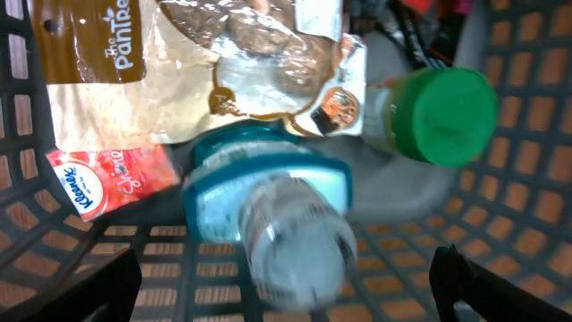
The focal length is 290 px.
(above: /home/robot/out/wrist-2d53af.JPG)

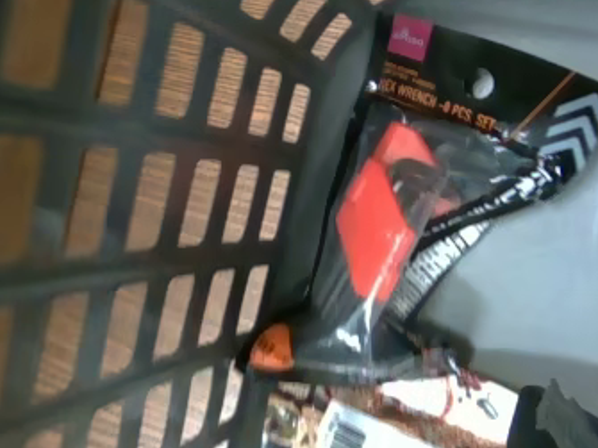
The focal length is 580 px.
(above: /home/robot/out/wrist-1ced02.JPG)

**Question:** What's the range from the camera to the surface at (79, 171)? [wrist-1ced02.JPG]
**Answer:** Approximately 124 mm

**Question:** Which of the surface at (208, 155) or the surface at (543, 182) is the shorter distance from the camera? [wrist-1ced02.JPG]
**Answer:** The surface at (208, 155)

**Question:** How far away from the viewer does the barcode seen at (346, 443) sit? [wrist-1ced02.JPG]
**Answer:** Approximately 214 mm

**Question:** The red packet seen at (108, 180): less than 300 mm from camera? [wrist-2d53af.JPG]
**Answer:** Yep

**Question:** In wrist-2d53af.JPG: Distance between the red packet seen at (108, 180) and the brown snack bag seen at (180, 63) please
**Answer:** Approximately 93 mm

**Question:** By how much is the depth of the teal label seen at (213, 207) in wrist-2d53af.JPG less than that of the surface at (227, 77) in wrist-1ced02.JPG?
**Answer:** 51 mm

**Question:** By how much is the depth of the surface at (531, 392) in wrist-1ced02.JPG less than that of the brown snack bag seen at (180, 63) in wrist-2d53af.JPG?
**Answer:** 92 mm

